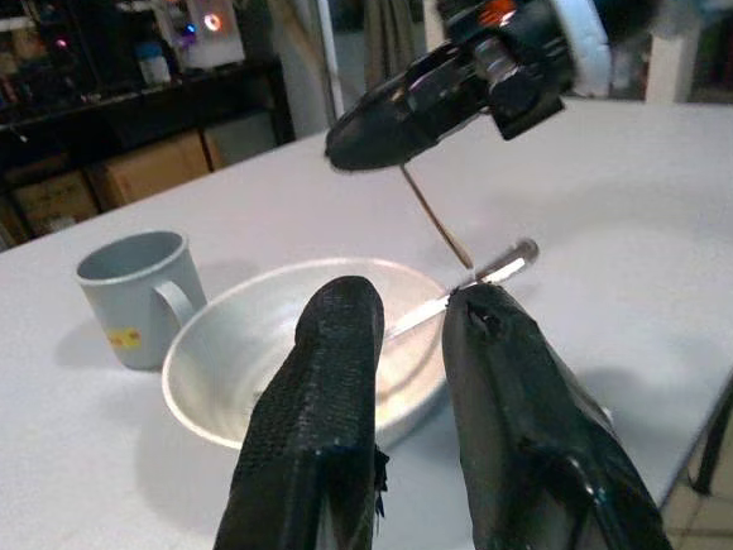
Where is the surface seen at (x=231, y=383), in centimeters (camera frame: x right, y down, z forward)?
(-8.1, 6.5, 31.0)

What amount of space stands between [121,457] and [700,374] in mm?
344

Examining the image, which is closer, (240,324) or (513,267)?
(513,267)

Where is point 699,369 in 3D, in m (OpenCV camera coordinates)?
(0.196, 0.056, 0.302)

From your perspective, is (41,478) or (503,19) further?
(41,478)

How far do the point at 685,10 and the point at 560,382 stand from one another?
0.172m

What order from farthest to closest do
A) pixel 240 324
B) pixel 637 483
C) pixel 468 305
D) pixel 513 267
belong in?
1. pixel 240 324
2. pixel 513 267
3. pixel 468 305
4. pixel 637 483

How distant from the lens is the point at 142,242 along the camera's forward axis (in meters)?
0.394

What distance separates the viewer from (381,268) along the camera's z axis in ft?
1.096

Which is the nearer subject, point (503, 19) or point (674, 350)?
point (503, 19)

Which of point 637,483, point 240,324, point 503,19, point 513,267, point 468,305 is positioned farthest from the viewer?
point 240,324

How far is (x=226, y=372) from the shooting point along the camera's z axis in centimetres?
31.3

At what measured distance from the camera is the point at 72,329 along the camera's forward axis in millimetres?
435

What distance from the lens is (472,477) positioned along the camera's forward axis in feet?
0.255

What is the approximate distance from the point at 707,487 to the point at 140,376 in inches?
37.70

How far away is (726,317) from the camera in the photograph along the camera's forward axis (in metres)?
0.337

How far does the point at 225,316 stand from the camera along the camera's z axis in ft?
1.065

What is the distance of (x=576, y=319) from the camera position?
358 millimetres

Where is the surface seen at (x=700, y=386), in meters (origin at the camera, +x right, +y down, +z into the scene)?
(0.190, 0.063, 0.291)

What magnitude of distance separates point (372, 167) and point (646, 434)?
20.0 centimetres

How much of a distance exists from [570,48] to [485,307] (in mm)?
130

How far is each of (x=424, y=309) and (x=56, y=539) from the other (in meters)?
0.227

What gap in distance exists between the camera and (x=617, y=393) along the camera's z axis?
297 millimetres
